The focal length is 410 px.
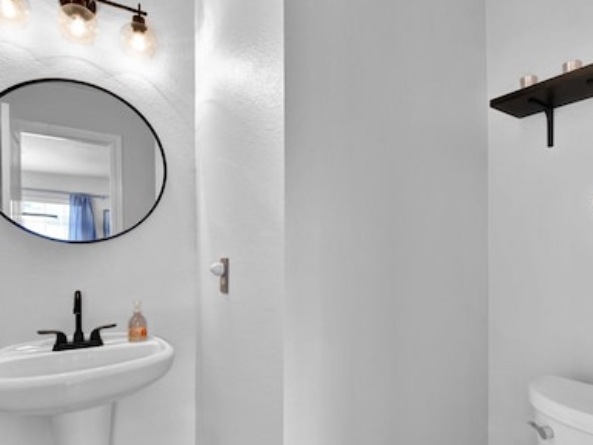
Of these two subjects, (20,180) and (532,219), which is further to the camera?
(20,180)

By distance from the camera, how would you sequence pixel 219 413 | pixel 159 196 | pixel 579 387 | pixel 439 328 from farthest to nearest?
1. pixel 159 196
2. pixel 219 413
3. pixel 439 328
4. pixel 579 387

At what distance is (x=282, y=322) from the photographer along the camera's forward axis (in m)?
1.02

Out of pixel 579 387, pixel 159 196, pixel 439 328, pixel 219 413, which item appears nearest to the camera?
pixel 579 387

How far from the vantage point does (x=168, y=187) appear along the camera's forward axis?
1.81m

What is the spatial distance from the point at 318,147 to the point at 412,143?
342 millimetres

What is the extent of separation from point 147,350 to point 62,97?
0.96 metres

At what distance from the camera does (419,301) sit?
1212 mm

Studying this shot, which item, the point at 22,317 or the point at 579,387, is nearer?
the point at 579,387

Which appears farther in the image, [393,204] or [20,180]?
[20,180]

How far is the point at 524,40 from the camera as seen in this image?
1.35 m

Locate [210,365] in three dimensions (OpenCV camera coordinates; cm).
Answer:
(-32, 55, 159)

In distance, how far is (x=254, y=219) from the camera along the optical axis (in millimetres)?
1216

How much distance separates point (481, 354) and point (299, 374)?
73 cm

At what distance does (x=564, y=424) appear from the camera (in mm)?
895

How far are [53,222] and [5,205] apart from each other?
14 cm

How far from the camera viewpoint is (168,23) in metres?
1.87

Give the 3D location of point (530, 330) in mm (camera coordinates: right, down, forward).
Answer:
(778, 357, 1245)

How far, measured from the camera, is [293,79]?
1070mm

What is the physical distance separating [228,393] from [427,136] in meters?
1.07

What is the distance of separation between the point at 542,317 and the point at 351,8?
3.58 feet

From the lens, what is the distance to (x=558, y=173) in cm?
120

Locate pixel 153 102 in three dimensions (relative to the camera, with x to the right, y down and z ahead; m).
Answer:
(-0.55, -0.47, 1.80)
